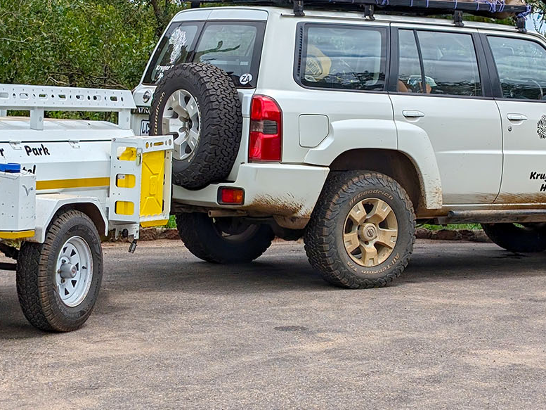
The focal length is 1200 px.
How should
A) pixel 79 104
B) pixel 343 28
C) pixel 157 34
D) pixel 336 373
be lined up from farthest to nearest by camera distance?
pixel 157 34
pixel 343 28
pixel 79 104
pixel 336 373

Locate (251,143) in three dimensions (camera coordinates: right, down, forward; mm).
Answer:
(-150, -442, 8588)

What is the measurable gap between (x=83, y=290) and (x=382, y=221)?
105 inches

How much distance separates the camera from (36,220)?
7.01m

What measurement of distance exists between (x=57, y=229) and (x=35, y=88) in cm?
88

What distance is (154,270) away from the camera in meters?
10.2

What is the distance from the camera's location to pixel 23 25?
14.1 metres

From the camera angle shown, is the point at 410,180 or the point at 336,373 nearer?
the point at 336,373

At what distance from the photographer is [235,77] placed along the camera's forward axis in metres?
8.89

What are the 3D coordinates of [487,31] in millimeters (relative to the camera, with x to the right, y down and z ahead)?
(1765, -1430, 9781)

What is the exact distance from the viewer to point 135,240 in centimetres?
833

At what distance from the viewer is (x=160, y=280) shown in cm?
964

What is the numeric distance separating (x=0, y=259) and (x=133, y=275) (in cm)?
143

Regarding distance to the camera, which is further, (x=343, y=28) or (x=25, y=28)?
(x=25, y=28)

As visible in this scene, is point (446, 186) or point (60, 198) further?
point (446, 186)

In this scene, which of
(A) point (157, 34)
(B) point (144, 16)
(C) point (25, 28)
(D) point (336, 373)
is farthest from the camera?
(B) point (144, 16)

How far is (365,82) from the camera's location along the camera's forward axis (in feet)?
29.9

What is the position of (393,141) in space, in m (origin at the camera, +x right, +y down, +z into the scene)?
(0.91, -0.48, 9.04)

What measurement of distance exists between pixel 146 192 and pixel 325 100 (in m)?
1.57

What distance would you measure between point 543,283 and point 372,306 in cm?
197

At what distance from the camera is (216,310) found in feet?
27.0

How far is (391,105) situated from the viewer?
9.09 metres

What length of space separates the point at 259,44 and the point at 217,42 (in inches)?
20.0
